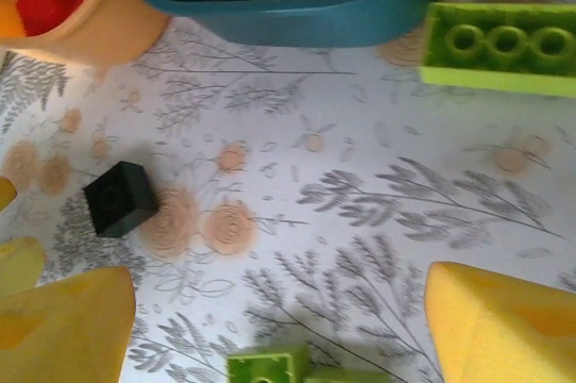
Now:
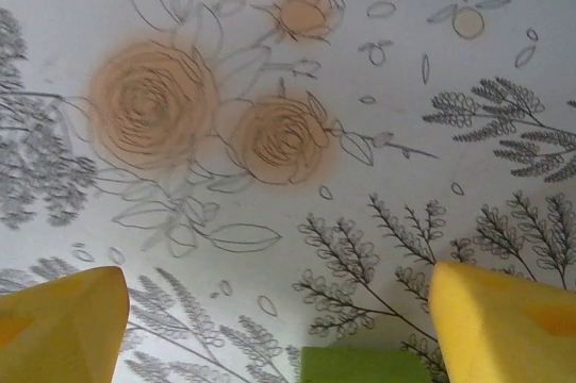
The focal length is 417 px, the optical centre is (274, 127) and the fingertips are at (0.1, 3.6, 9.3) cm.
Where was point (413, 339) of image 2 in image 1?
[312, 338]
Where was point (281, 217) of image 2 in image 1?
[233, 273]
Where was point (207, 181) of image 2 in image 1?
[195, 259]
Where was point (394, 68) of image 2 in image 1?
[278, 177]
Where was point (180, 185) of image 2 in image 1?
[183, 263]
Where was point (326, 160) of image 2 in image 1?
[251, 236]
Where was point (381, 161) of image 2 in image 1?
[279, 231]
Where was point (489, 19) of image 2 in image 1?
[325, 138]
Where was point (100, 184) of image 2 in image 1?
[147, 269]
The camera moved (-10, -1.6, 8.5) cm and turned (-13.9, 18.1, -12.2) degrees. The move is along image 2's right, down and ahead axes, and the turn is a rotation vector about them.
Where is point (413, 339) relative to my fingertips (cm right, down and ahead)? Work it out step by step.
In image 1: (312, 338)
Lens distortion: small
With the camera's turn undone = (312, 338) rotated by (13.9, -18.1, 12.2) degrees = (148, 217)
Shift in x = 148 - 413 = -265 px
Pixels from centre = 148 - 274 = -126 px
Depth = (focal length × move right - pixels from centre × move ahead) / shift = (417 × (-10) - (-126) × 8.5) / (-265) = (-4170 - (-1071)) / (-265) = -3099 / (-265) = 11.7 cm
Right of the camera = (x - centre x) × depth / focal length = (413 - 274) × 11.7 / 417 = 3.9 cm
Down from the camera = (y - centre y) × depth / focal length = (339 - 127) × 11.7 / 417 = 5.9 cm
Offset = (right, down, depth) - fingertips = (3.9, 5.9, 11.7) - (0.1, 3.6, 9.3) = (3.8, 2.3, 2.4) cm
Between the fingers? no
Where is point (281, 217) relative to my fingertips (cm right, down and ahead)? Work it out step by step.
In image 1: (233, 273)
Lens distortion: small
With the camera's turn undone = (233, 273) rotated by (13.9, -18.1, 12.2) degrees = (76, 148)
Shift in x = 76 - 281 = -205 px
Pixels from centre = 76 - 274 = -198 px
Depth = (focal length × move right - pixels from centre × move ahead) / shift = (417 × (-10) - (-198) × 8.5) / (-205) = (-4170 - (-1683)) / (-205) = -2487 / (-205) = 12.1 cm
Right of the camera = (x - centre x) × depth / focal length = (281 - 274) × 12.1 / 417 = 0.2 cm
Down from the camera = (y - centre y) × depth / focal length = (217 - 127) × 12.1 / 417 = 2.6 cm
Offset = (right, down, depth) - fingertips = (0.2, 2.6, 12.1) - (0.1, 3.6, 9.3) = (0.1, -1.0, 2.8) cm
Between the fingers? no
